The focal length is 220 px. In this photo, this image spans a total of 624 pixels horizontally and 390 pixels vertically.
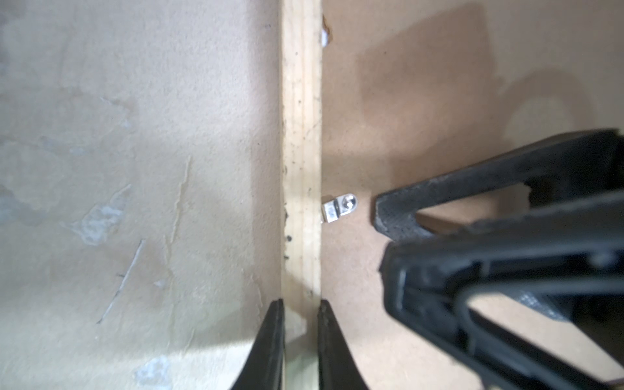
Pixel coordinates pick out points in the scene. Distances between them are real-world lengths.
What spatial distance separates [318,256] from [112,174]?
9.0cm

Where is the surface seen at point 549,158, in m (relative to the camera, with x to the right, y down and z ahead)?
(0.088, -0.010, 0.076)

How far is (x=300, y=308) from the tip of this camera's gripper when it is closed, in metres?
0.011

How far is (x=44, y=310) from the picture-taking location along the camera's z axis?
92mm

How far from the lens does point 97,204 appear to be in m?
0.091

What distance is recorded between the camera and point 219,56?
0.091 meters

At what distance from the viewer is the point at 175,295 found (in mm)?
99

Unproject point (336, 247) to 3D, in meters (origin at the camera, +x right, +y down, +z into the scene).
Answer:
(0.018, 0.027, 0.106)

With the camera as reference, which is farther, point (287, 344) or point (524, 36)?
point (524, 36)

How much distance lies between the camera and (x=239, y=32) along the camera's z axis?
0.299ft

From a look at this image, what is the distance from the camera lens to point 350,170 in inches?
4.03

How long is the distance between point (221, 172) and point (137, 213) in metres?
0.039

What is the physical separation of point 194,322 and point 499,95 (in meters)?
0.182

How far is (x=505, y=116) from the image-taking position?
112mm

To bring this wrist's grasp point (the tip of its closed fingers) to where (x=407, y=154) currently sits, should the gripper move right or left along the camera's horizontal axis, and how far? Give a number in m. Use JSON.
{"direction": "right", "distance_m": 0.053}

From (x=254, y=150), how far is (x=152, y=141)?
42 mm

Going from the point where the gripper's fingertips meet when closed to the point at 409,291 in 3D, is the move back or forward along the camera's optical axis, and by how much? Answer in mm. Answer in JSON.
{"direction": "back", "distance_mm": 47}

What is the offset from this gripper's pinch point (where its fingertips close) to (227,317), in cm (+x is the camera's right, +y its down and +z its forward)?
(-3.3, 0.6, 0.9)

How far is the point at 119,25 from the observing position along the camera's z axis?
0.085 m

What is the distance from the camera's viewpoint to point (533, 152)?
77mm

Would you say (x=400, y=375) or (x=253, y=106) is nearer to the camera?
(x=253, y=106)

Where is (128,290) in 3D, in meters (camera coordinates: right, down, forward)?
(-0.075, 0.042, 0.096)

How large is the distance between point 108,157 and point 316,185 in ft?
0.281

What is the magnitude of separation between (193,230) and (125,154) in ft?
0.130
